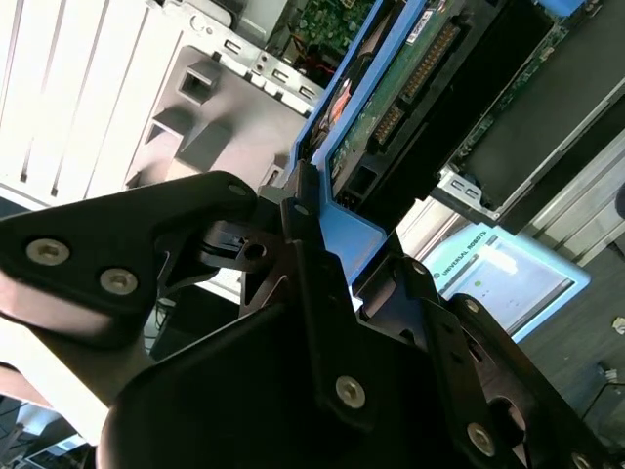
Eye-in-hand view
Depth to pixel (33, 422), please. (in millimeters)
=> 1907 millimetres.
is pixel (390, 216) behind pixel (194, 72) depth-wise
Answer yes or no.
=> No.
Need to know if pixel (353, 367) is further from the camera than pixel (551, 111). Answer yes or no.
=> No.
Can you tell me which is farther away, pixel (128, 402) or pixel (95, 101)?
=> Pixel (95, 101).
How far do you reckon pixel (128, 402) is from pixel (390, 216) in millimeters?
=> 104 millimetres.
